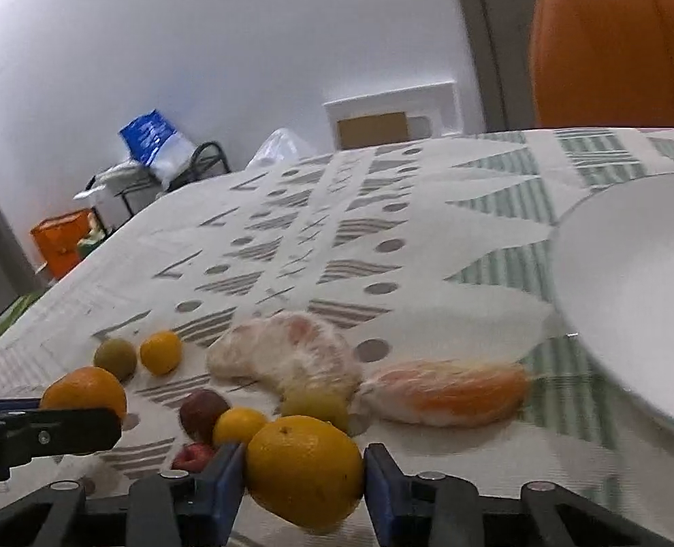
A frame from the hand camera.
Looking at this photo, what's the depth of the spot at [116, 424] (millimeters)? 188 mm
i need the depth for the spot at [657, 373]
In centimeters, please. 17.6 cm
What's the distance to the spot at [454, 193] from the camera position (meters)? 0.361 m
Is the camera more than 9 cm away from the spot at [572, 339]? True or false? true
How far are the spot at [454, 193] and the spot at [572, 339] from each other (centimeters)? 17.6 cm
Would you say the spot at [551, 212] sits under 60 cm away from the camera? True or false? true
